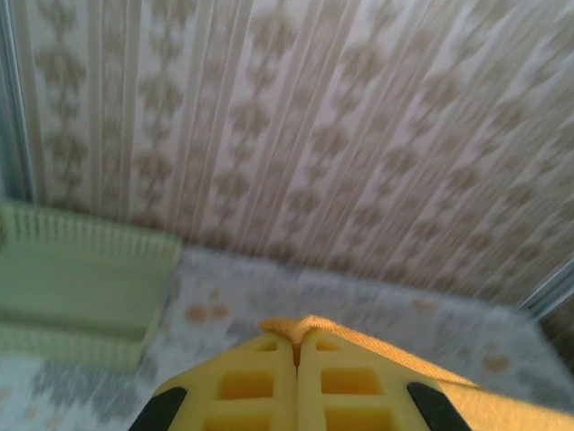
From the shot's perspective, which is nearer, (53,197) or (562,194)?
(53,197)

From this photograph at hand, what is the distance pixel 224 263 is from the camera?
71.8 cm

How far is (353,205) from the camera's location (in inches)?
27.64

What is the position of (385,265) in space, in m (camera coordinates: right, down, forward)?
(0.228, 0.117, 0.817)

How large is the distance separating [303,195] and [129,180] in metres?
0.323

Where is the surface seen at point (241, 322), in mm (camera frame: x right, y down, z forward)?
(-81, 190, 623)

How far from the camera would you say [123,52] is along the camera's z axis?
0.507 m

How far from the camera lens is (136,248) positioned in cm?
61.1

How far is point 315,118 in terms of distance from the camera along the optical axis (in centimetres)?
58.5

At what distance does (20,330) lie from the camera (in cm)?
43.4

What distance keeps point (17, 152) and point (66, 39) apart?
21.2cm

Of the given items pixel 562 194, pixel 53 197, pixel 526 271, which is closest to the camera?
pixel 53 197

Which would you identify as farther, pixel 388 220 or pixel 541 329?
pixel 541 329

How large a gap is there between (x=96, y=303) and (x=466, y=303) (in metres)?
0.810

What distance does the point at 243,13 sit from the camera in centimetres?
48.4

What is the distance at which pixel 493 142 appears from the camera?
63.0cm

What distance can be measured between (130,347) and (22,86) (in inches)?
16.50

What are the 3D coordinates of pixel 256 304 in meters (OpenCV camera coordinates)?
(-0.057, 0.168, 0.665)

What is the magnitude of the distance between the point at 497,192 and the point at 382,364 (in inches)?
29.68

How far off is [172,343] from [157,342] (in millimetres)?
22

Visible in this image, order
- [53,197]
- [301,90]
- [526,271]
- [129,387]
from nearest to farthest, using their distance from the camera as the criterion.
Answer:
[129,387] < [301,90] < [53,197] < [526,271]

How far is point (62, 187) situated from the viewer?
642 mm

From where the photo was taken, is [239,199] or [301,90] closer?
[301,90]
